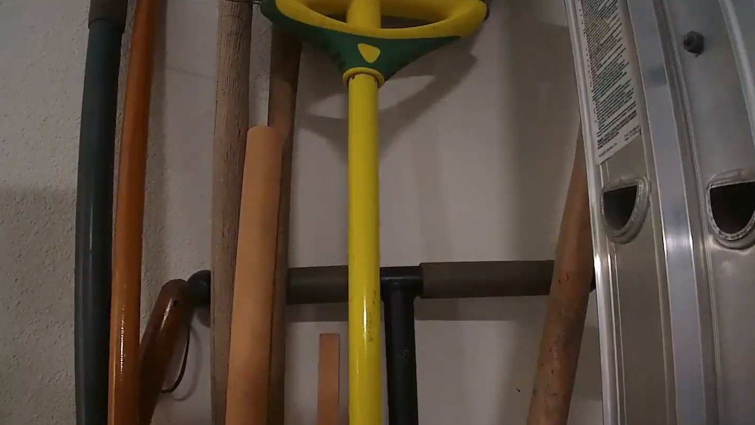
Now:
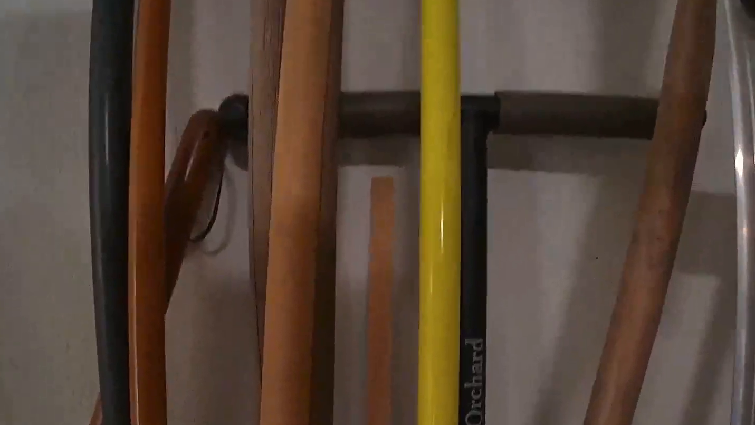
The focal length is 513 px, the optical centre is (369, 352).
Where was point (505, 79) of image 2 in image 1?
[430, 250]
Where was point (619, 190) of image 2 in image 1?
[535, 331]
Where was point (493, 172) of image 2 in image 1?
[422, 323]
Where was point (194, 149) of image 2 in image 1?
[165, 313]
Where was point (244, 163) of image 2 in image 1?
[207, 320]
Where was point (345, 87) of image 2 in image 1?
[294, 263]
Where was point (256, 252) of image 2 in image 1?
[218, 406]
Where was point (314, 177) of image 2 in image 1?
[265, 352]
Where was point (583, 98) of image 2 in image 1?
[497, 264]
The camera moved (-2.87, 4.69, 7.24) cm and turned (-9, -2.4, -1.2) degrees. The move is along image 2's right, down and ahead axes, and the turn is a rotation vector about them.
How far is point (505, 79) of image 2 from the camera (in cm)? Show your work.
Same point in image 1: (430, 250)
Lens distortion: too large to triangulate
Depth ≈ 42.7 cm
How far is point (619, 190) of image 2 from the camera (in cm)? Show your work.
Same point in image 1: (535, 331)
Lens distortion: too large to triangulate
Depth ≈ 45.9 cm
